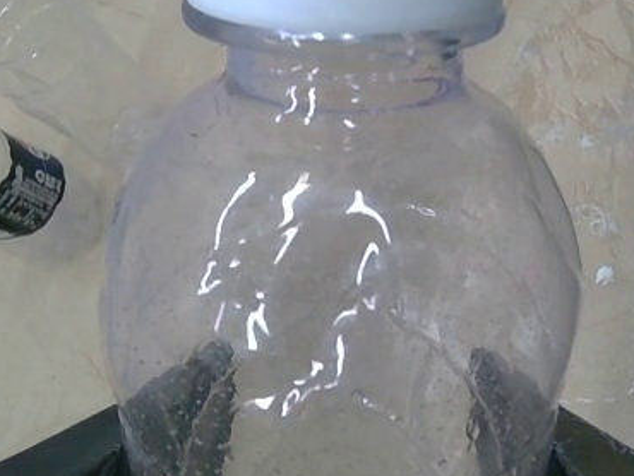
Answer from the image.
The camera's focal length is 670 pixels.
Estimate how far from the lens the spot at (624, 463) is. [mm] Depth: 82 mm.
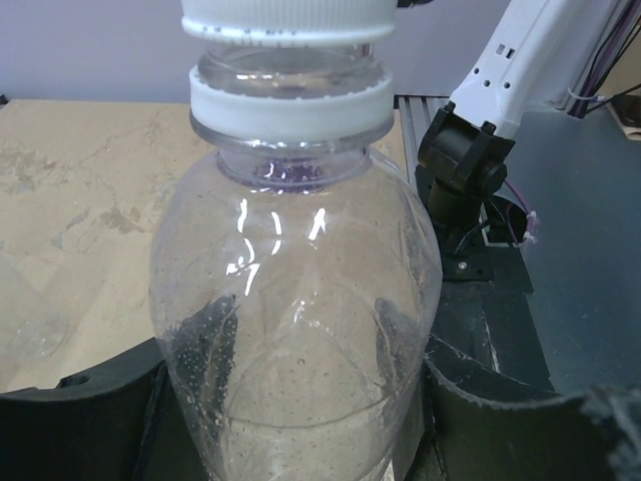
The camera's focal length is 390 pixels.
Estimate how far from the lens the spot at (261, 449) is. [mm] Depth: 62 mm.
